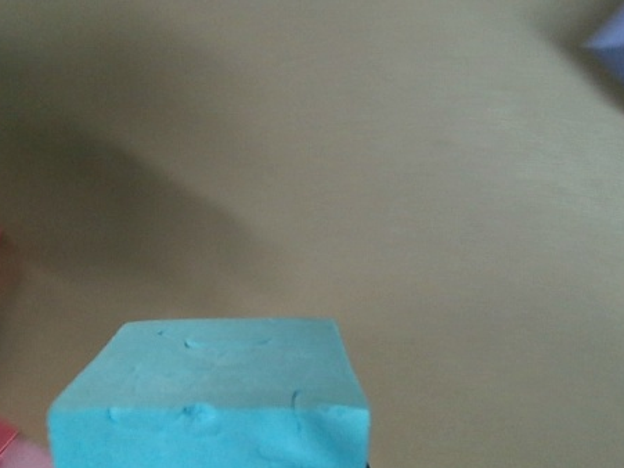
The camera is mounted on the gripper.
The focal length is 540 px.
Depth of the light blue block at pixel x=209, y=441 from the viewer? 3.8 inches or so.
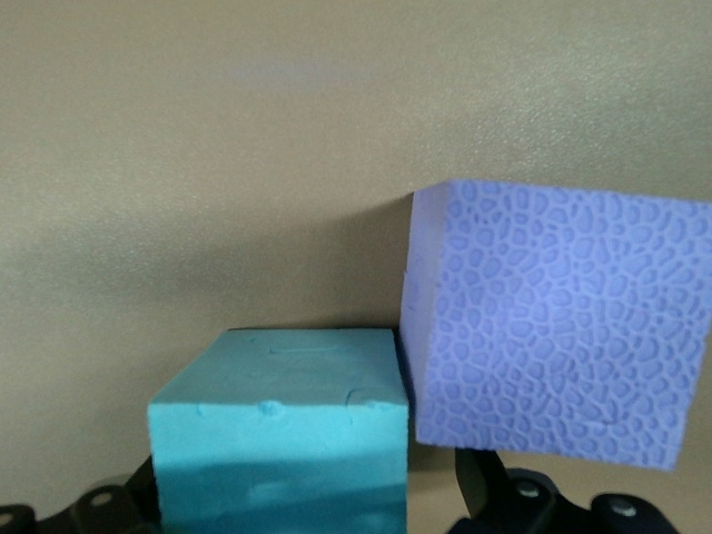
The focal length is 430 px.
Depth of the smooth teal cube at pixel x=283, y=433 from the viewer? 3.8 inches or so.
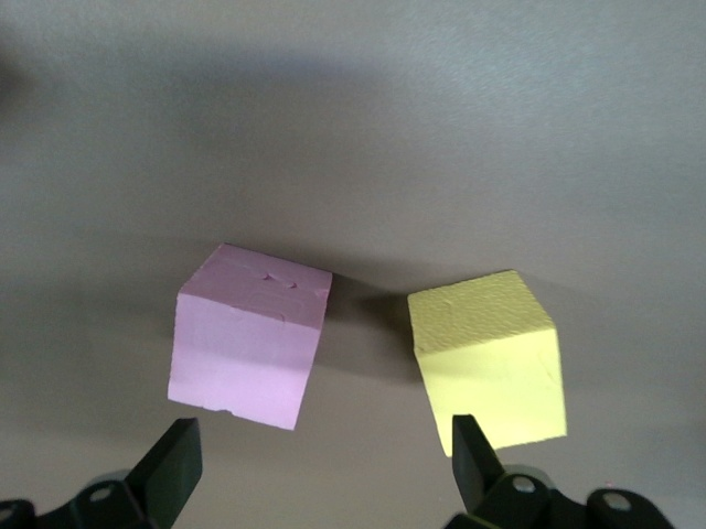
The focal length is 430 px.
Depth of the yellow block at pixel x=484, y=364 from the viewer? 7.4 inches or so.
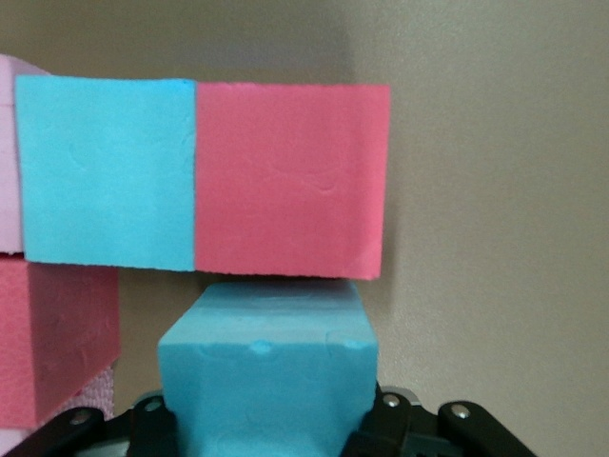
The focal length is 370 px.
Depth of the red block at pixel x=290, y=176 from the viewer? 4.4 inches or so.
